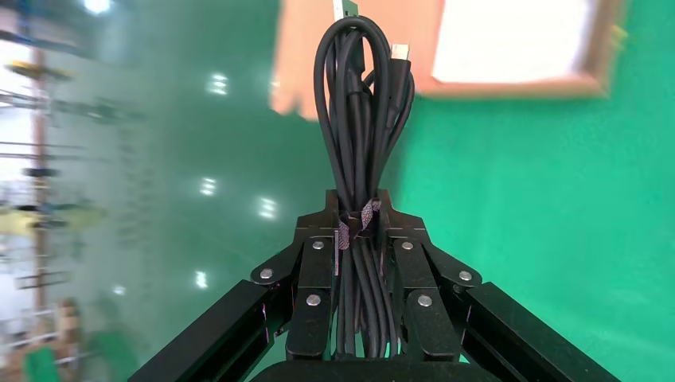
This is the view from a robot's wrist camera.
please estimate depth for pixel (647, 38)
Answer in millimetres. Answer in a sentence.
Pixel (647, 38) is at a depth of 288 mm.
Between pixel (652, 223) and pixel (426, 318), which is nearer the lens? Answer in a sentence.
When pixel (426, 318) and pixel (652, 223) are compared by distance to the camera, the closer is pixel (426, 318).
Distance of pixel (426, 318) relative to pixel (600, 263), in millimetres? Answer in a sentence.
A straight line from pixel (600, 263) to pixel (426, 318) would be 317 mm long.
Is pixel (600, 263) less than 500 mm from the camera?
Yes
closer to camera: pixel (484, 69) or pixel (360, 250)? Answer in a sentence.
When pixel (484, 69) and pixel (360, 250) are compared by distance to the camera, the closer is pixel (360, 250).
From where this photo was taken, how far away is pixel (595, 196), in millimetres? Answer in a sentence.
The distance between the lens and pixel (595, 196) is 317 mm.
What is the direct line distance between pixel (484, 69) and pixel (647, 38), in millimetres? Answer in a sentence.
The actual distance between pixel (484, 69) and pixel (647, 38) is close to 132 mm.
